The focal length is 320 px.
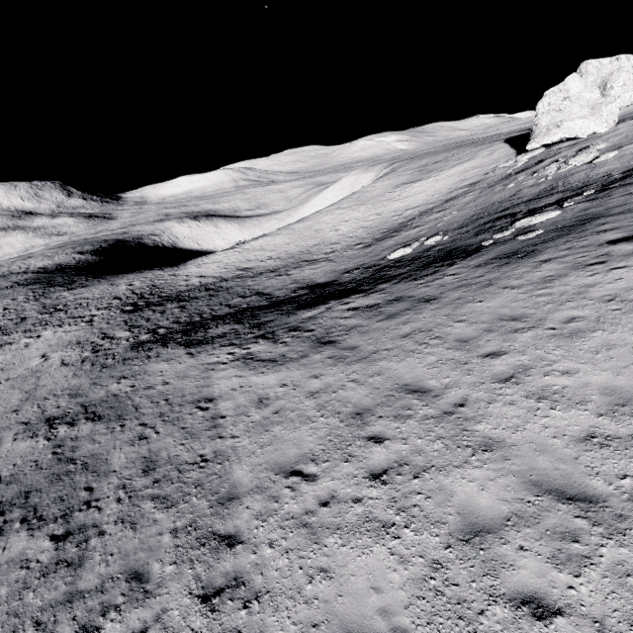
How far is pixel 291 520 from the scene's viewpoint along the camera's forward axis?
7211mm

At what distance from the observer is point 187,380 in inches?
630

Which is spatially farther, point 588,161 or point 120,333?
point 120,333

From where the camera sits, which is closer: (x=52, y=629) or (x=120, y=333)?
(x=52, y=629)

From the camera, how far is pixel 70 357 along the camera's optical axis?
25.0 m

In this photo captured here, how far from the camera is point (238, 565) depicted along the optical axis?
22.2 ft

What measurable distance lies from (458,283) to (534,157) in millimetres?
28821

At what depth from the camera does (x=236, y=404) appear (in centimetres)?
1243

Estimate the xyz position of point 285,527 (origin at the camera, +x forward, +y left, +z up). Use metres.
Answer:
(7.12, 0.70, -4.75)

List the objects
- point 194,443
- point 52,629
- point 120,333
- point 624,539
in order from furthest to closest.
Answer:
point 120,333, point 194,443, point 52,629, point 624,539

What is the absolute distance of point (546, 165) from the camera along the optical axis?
28203 mm

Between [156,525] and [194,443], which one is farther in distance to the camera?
[194,443]

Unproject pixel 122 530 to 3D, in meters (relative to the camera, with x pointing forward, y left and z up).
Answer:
(8.65, 5.31, -5.85)

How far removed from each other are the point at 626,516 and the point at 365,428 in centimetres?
515

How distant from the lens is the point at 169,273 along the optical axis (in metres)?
48.1

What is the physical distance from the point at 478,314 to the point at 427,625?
899cm

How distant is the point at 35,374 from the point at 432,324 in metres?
27.8

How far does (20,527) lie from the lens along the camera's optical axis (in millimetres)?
9875

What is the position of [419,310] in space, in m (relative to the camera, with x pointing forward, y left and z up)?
(13.38, -4.37, 0.27)

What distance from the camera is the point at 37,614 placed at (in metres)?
7.27

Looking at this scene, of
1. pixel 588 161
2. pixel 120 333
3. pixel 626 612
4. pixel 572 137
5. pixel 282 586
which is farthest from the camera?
pixel 572 137

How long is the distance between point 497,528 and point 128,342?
26.7 meters

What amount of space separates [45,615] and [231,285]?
103 ft
